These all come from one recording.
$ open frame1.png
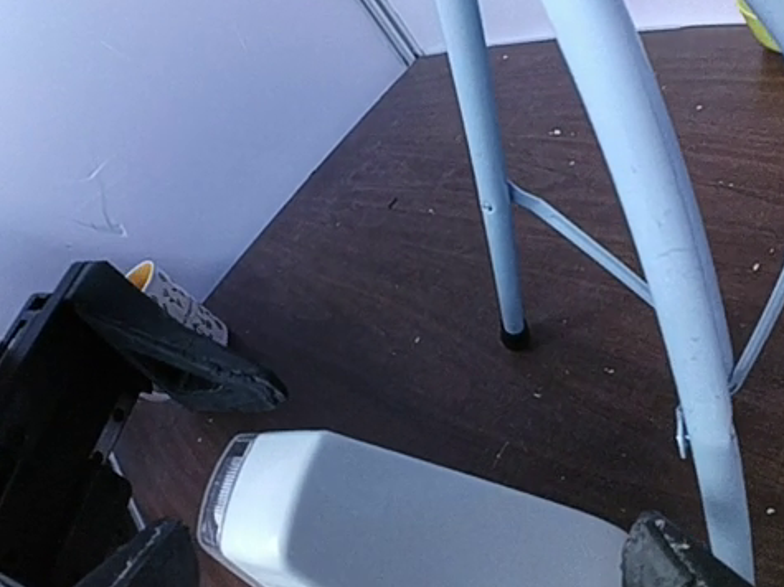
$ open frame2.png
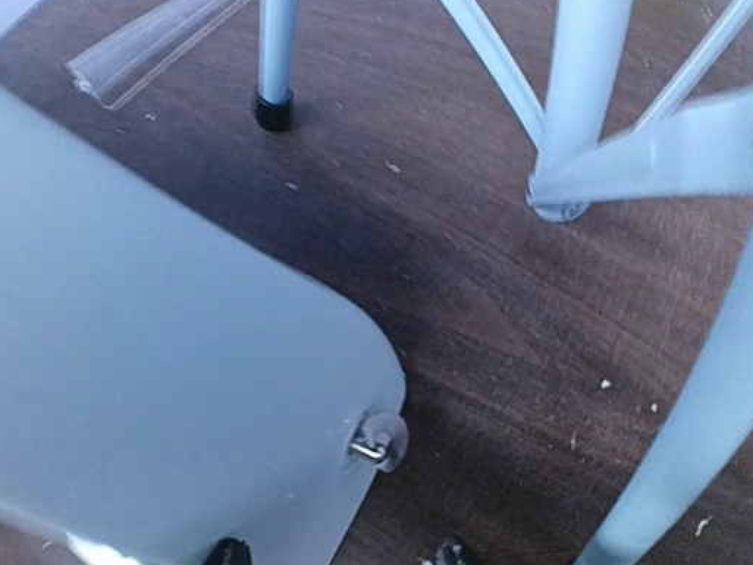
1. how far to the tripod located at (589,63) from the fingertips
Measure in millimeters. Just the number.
134
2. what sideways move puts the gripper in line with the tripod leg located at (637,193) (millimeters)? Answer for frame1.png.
right: 46
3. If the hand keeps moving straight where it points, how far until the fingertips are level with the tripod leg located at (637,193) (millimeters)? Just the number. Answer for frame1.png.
38
